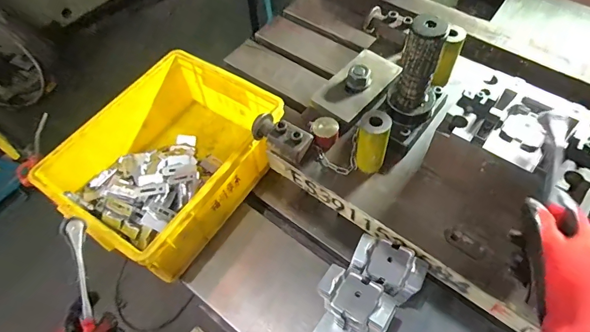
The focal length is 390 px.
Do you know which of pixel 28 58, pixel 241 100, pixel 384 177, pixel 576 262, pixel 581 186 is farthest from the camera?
pixel 28 58

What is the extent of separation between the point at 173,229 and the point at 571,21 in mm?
1136

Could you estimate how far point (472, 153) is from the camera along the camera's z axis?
0.52m

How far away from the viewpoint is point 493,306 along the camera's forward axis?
1.568ft

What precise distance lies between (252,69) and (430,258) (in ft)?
1.97

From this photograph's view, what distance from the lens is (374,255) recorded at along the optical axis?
0.51 m

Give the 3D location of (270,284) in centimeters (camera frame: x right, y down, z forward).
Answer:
(-3.9, 19.3, 62.9)

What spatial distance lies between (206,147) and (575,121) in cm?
60.6

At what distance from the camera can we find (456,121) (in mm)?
489

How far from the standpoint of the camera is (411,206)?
541 millimetres

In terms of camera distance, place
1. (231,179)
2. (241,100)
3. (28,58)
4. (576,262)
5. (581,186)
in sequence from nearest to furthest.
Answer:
(576,262) → (581,186) → (231,179) → (241,100) → (28,58)

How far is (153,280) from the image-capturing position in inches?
67.32

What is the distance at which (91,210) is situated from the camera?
0.66 metres

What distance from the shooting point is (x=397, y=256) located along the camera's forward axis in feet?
1.65

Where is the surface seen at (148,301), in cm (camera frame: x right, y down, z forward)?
(-63.7, 59.2, 169.4)

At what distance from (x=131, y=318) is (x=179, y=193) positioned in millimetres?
1312

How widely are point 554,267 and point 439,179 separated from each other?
9.22 inches

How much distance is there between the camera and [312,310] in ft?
1.95

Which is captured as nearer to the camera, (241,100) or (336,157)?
(336,157)

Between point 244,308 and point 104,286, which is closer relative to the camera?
point 244,308

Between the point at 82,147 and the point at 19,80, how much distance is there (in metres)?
2.02

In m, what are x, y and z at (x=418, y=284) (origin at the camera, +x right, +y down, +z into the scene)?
(0.155, 0.149, 0.476)
